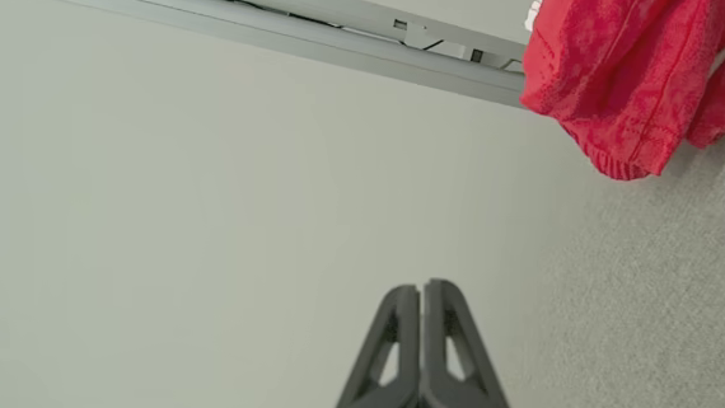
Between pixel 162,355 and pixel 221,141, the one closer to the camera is pixel 221,141.
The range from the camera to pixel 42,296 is 83.2 cm.
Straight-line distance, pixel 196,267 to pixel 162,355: 15.9 cm.
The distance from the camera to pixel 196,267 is 79.9 cm.
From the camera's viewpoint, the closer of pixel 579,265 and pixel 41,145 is pixel 579,265.
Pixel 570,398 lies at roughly 33.8 cm from the camera.
